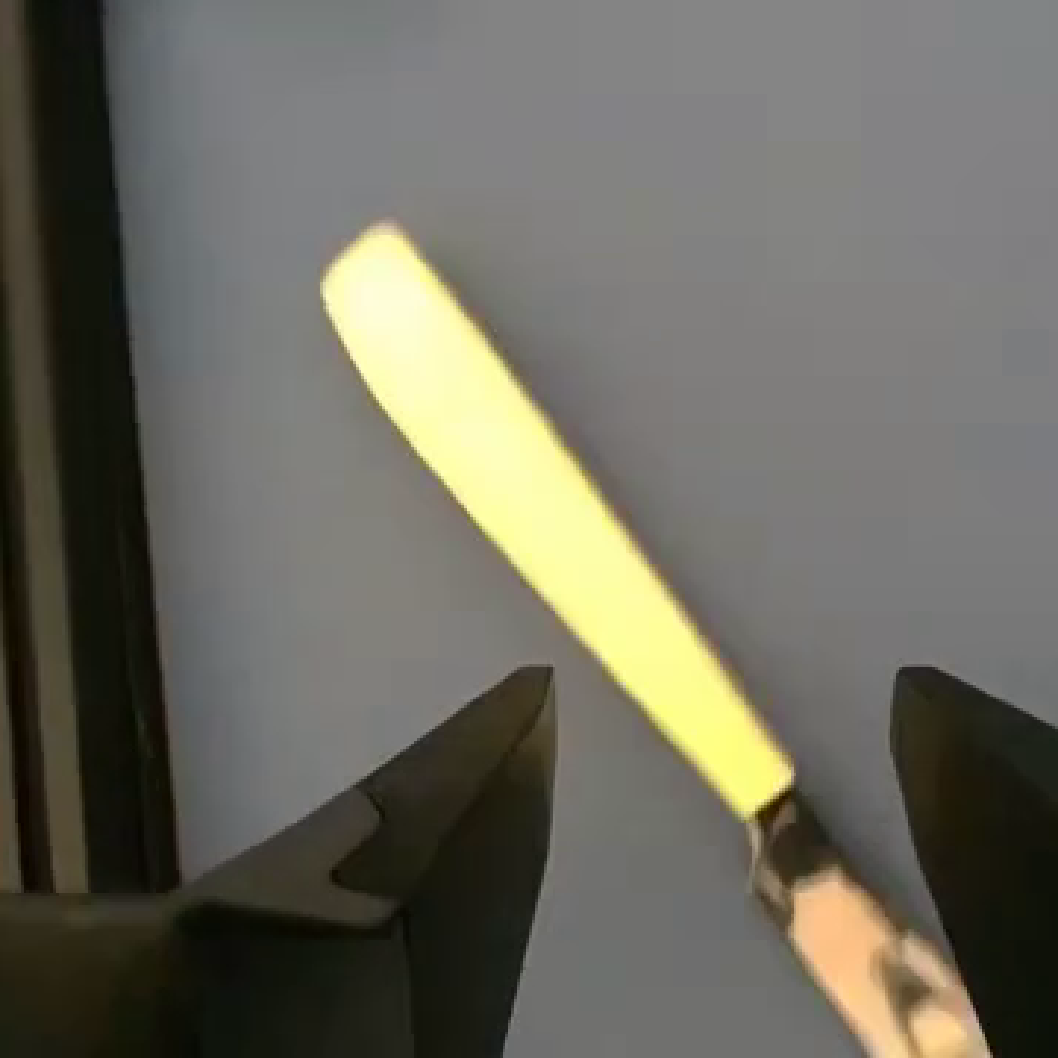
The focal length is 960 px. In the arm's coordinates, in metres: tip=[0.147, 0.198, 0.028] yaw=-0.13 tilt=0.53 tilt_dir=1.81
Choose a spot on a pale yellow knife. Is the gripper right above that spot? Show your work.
Pale yellow knife: pixel (539, 515)
Spot straight below the gripper: (753, 697)
Offset right in the picture ≈ -0.033 m
Offset up in the picture ≈ 0.028 m
Picture right, in the arm's axes = (cos(yaw), sin(yaw)) = (cos(-0.13), sin(-0.13)) = (0.992, -0.130)
Picture up, in the arm's axes = (-sin(yaw), cos(yaw)) = (0.130, 0.992)
Move = offset right × picture right + offset up × picture up = -0.033 × (0.992, -0.130) + 0.028 × (0.130, 0.992) = (-0.029, 0.032) m
New position = tip + move = (0.147, 0.198) + (-0.029, 0.032) = (0.118, 0.230) m
Length of the move = √((-0.029)² + 0.032²) = 0.043 m
Lined up (within 0.02 m)? 0.043 ≥ 0.02, so no
